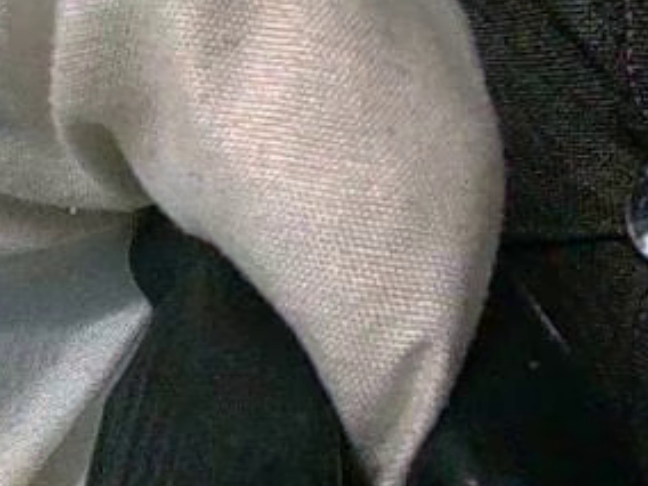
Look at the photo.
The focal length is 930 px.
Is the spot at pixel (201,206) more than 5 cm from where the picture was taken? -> yes
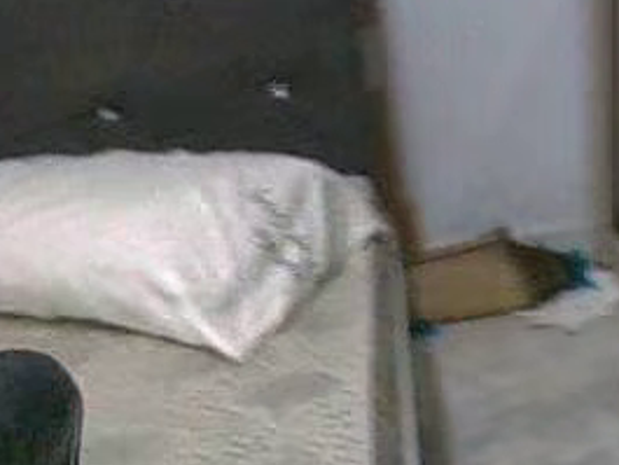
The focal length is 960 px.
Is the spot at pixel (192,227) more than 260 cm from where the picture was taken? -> no
